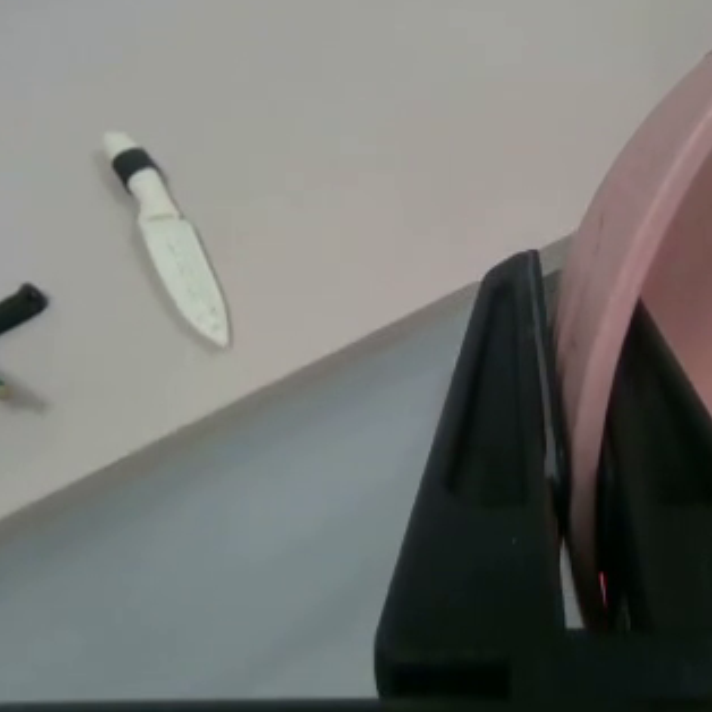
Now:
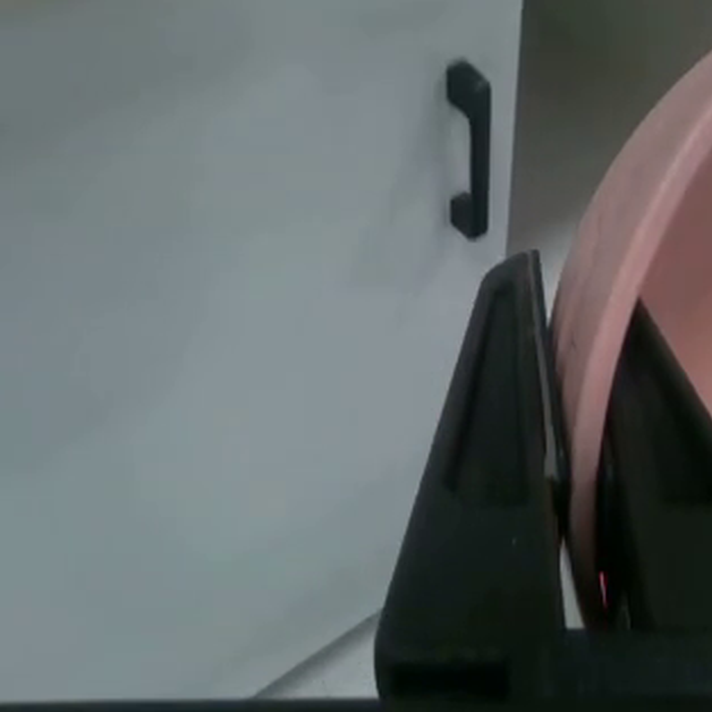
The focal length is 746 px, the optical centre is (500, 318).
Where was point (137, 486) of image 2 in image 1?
[224, 648]
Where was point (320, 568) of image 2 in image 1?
[347, 671]
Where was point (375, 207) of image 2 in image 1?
[394, 459]
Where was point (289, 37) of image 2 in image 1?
[342, 401]
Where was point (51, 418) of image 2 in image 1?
[176, 623]
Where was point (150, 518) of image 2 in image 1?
[230, 665]
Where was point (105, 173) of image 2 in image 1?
[227, 495]
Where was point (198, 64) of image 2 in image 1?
[287, 431]
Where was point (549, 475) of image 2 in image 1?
on the gripper
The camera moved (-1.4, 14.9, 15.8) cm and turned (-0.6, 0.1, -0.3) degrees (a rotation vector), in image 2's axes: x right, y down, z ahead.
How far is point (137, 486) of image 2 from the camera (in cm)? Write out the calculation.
Match in image 1: (224, 648)
Lens distortion: small
With the camera's turn undone = (224, 648) rotated by (0.6, -0.1, 0.3) degrees = (222, 637)
Parallax in y = 637 - 486 = 151 px
Pixels from centre = 637 - 318 = 319 px
Depth = (focal length · move down - pixels from centre · move ahead) / parallax = (746 · 14.9 - 319 · 15.8) / 151 = (11115.4 - 5040.2) / 151 = 6075.2 / 151 = 40.2 cm
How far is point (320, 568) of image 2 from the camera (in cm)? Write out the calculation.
Match in image 1: (347, 671)
Lens distortion: small
With the camera's turn undone = (347, 671) rotated by (0.6, -0.1, 0.3) degrees = (345, 661)
Parallax in y = 661 - 568 = 93 px
Pixels from centre = 661 - 318 = 343 px
Depth = (focal length · move down - pixels from centre · move ahead) / parallax = (746 · 14.9 - 343 · 15.8) / 93 = (11115.4 - 5419.4) / 93 = 5696 / 93 = 61.2 cm
